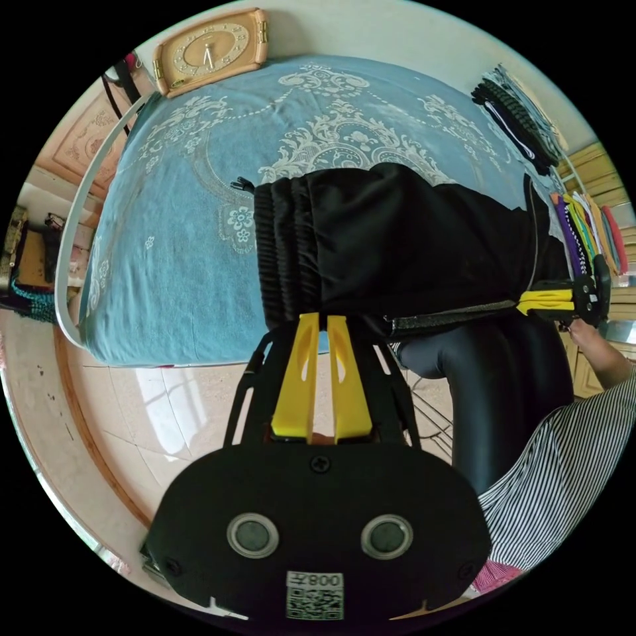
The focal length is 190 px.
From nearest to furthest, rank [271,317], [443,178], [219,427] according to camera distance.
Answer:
1. [271,317]
2. [443,178]
3. [219,427]

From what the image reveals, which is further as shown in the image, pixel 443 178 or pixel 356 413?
pixel 443 178

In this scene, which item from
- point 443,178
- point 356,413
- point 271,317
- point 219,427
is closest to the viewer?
point 356,413

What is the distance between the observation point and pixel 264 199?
8.11 inches

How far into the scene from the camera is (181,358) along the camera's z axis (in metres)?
0.27

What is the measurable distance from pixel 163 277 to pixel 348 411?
1.168 ft

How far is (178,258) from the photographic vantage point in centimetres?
25.0

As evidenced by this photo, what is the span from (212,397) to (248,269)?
952mm

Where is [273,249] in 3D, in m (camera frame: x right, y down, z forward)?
(-0.057, -0.091, 0.212)

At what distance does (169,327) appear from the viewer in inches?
9.95

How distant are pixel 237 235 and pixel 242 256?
0.04 meters

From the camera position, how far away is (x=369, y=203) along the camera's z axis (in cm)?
20.7

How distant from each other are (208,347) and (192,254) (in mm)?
155

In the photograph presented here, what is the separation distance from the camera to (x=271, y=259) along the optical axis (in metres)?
0.21

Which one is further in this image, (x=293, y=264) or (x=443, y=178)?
(x=443, y=178)

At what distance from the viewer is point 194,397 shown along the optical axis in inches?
35.19

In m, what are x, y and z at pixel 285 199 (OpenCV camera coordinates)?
(-0.045, -0.159, 0.205)

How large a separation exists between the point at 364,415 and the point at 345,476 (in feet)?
0.09

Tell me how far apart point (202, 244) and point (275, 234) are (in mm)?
147

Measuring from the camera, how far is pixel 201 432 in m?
0.91

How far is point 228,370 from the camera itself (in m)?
0.89

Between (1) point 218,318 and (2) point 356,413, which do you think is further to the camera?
(1) point 218,318

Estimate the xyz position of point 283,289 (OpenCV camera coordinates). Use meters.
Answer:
(-0.044, -0.040, 0.214)
